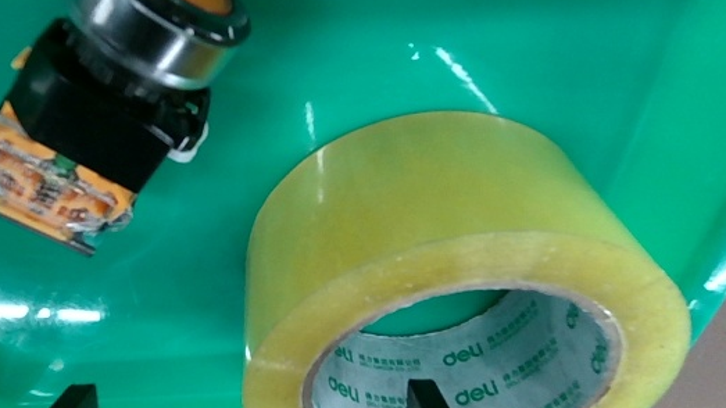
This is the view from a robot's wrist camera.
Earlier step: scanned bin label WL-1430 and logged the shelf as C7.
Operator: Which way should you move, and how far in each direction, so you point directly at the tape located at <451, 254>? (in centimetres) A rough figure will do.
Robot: right by 4 centimeters / up by 5 centimeters
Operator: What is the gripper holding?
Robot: Nothing, its jaws look open
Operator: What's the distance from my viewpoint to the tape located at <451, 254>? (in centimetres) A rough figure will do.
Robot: 11 centimeters
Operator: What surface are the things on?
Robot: A shiny green tray-like surface
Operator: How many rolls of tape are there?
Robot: There is one roll of tape.
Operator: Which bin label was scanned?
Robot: The scanned bin label was WL-1430.
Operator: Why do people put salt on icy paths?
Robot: Salt lowers the freezing point of water, which helps the ice melt.
